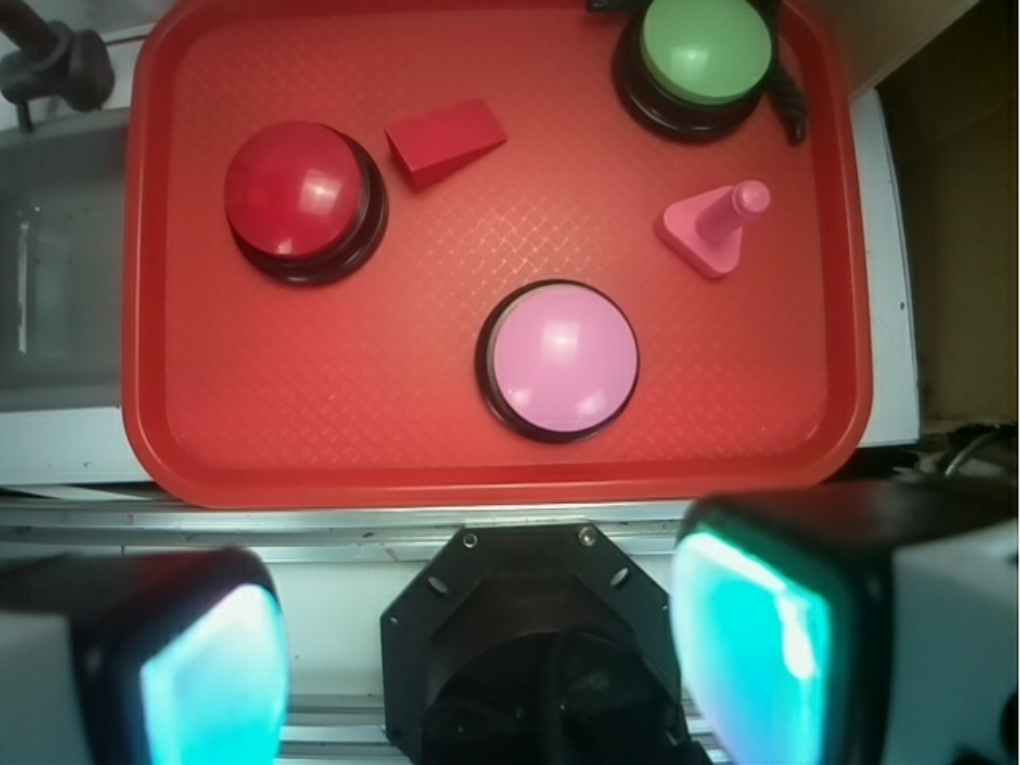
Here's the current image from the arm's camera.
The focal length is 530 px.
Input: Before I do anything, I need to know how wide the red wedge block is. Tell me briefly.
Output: Edge to edge, the red wedge block spans 3.3 cm.
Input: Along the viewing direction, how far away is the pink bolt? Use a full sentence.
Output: The distance from the camera to the pink bolt comes out to 25.8 cm.
